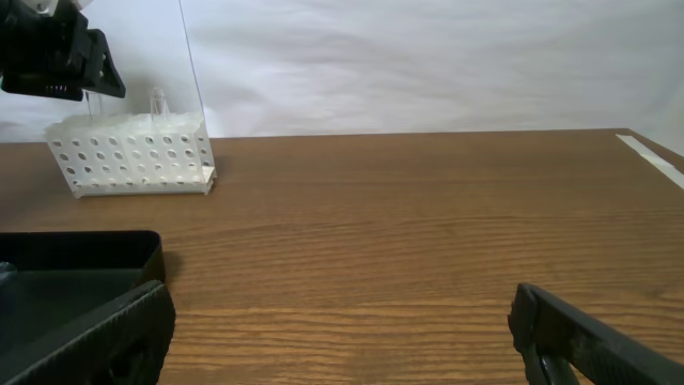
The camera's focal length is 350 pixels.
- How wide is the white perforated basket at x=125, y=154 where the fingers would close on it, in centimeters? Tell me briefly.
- Best guess: 10.3 centimeters.
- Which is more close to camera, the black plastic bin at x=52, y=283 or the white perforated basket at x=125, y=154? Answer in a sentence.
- The black plastic bin is nearer the lens.
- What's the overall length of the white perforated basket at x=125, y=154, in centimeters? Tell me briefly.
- Around 19.4 centimeters long.
